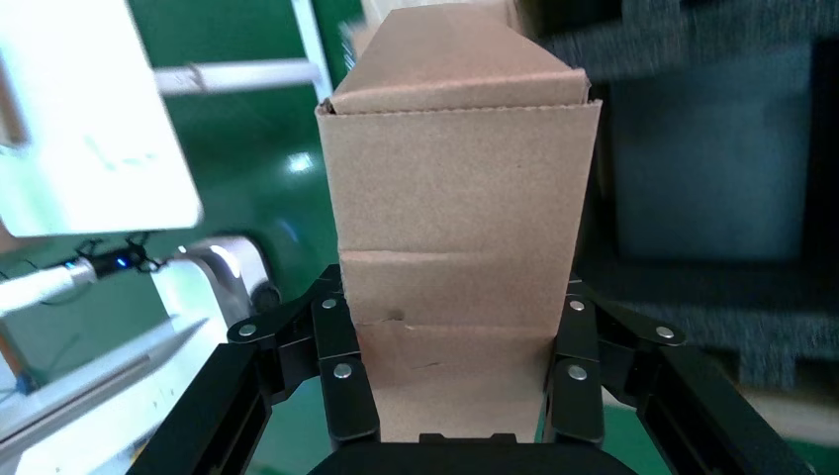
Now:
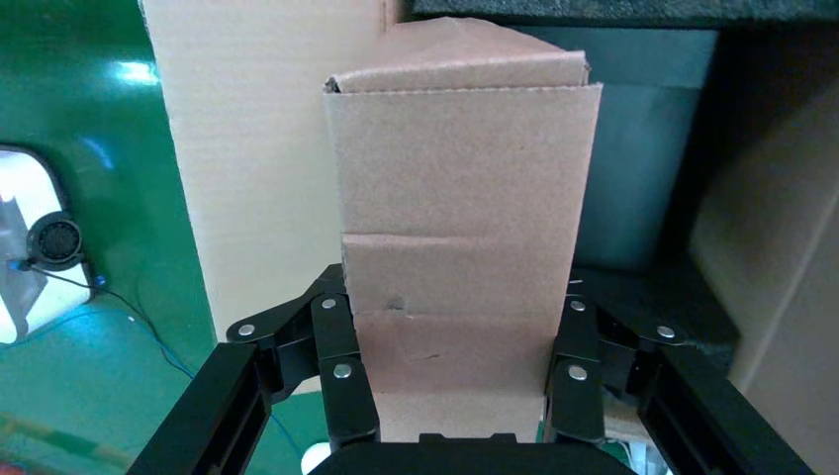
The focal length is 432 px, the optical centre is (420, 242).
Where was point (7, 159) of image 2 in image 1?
[234, 244]
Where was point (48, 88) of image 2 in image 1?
[256, 187]
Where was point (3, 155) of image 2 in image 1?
[231, 241]
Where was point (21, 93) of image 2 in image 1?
[239, 194]
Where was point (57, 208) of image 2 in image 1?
[265, 277]
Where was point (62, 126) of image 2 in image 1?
[265, 213]
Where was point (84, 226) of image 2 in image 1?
[282, 289]
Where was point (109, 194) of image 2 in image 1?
[298, 261]
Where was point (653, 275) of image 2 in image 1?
[805, 269]
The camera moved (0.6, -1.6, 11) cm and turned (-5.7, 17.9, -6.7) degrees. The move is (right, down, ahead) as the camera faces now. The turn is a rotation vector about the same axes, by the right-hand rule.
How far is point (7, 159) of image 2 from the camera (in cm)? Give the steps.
Match in image 1: (234, 244)
Lens distortion: small
Corrected for the turn = (234, 244) rotated by (5.7, -17.9, 6.7) degrees = (44, 160)
Parallax in x = 44 - 7 = 37 px
Pixels from centre = 44 - 420 = -376 px
Depth = (focal length * move right - pixels from centre * move ahead) / parallax = (432 * 0.6 - (-376) * 11) / 37 = (259.2 - (-4136)) / 37 = 4395.2 / 37 = 118.8 cm
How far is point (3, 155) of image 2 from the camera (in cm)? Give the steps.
Match in image 1: (231, 241)
Lens distortion: small
Corrected for the turn = (231, 241) rotated by (5.7, -17.9, 6.7) degrees = (40, 156)
Parallax in x = 40 - 3 = 37 px
Pixels from centre = 40 - 420 = -380 px
Depth = (focal length * move right - pixels from centre * move ahead) / parallax = (432 * 0.6 - (-380) * 11) / 37 = (259.2 - (-4180)) / 37 = 4439.2 / 37 = 120.0 cm
